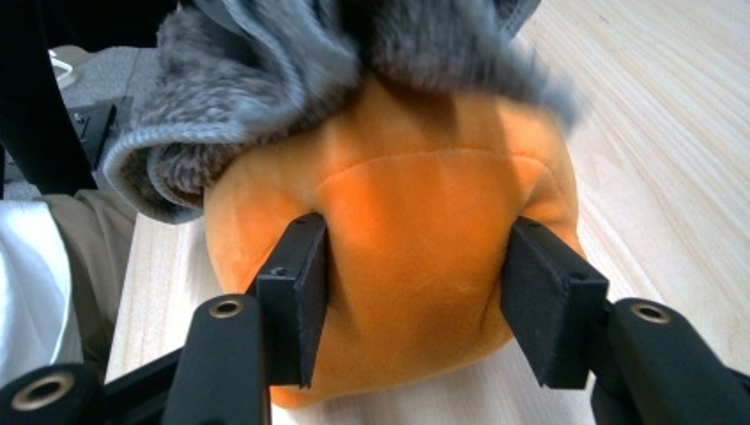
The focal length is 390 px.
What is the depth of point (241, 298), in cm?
6.8
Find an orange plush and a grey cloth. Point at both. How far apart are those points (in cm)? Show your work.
Orange plush: at (420, 170), depth ~ 8.4 cm
Grey cloth: at (225, 105), depth ~ 9.2 cm
Difference in the image plane ~ 4.9 cm
Depth difference = 9.2 - 8.4 = 0.8 cm
Straight-line distance = sqrt(difference in the image plane**2 + depth difference**2) = sqrt(4.9**2 + 0.8**2) = 5.0 cm
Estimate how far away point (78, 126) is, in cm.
119.3
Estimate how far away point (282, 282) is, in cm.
6.7
